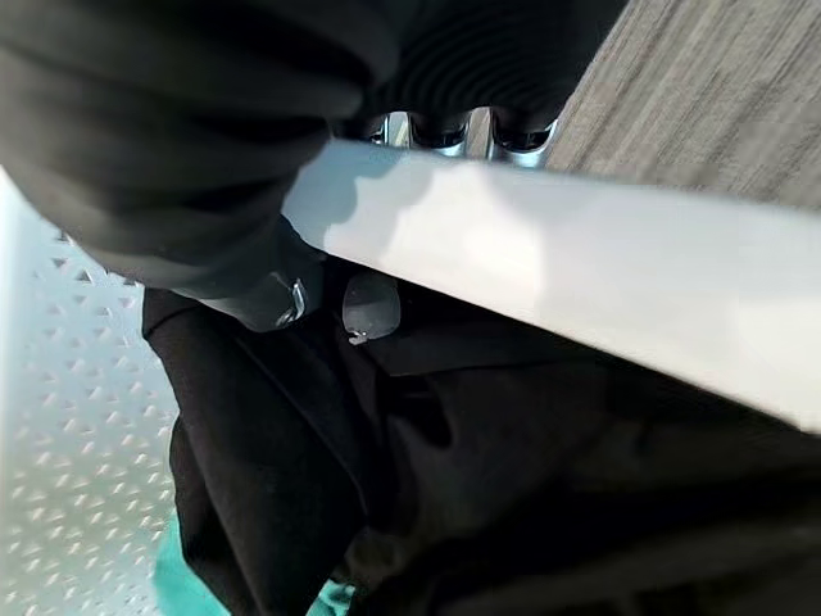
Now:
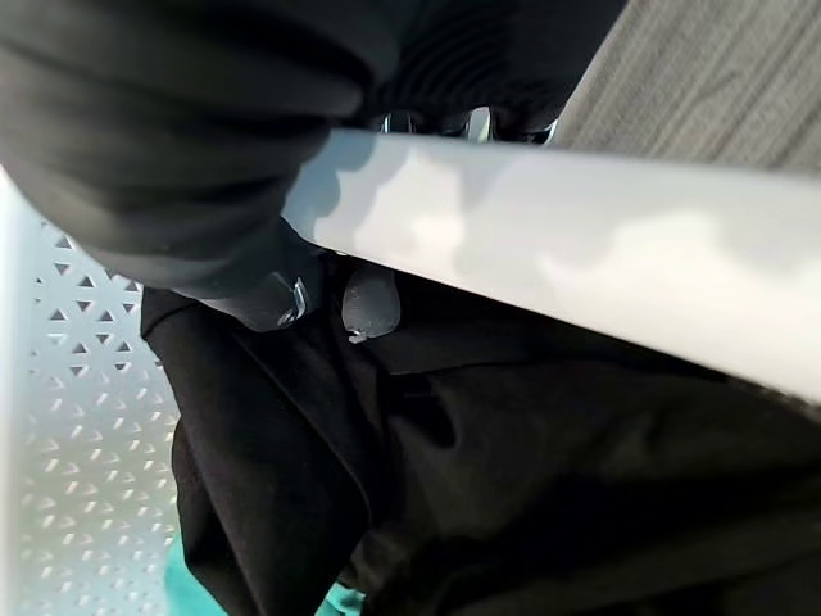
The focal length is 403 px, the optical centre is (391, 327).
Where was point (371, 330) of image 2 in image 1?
moved
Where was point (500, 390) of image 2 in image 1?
moved
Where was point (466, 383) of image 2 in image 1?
moved
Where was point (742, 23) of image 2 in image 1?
hidden
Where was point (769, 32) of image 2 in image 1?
[605, 52]
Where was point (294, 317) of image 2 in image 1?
on the gripper
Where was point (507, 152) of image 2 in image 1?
moved
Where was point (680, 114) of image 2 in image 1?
hidden
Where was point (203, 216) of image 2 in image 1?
on the gripper
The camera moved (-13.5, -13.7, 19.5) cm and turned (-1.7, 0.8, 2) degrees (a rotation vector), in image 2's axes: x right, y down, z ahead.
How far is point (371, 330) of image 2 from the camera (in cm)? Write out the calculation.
Same point in image 1: it moved, so can't triangulate
Estimated depth: about 11.7 cm
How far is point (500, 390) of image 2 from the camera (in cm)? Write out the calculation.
Same point in image 1: it moved, so can't triangulate
Estimated depth: about 10.9 cm
